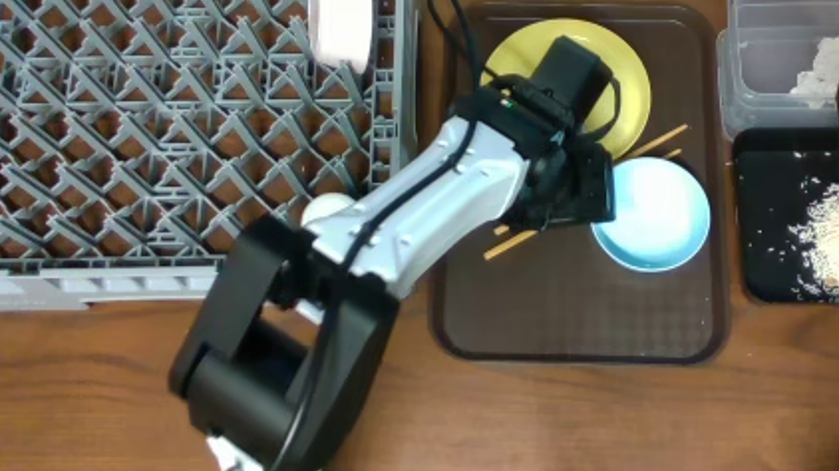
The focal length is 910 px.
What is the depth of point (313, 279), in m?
0.499
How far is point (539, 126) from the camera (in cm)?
64.1
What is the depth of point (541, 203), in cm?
76.2
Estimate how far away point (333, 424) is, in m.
0.483
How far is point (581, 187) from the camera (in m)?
0.796
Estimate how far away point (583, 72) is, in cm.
69.3
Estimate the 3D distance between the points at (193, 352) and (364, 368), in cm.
9.4
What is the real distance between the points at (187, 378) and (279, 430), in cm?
6.0
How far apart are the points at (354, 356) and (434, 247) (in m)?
0.106
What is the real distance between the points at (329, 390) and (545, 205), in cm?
34.0
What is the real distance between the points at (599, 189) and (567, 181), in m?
0.042
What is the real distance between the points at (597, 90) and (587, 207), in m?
0.118
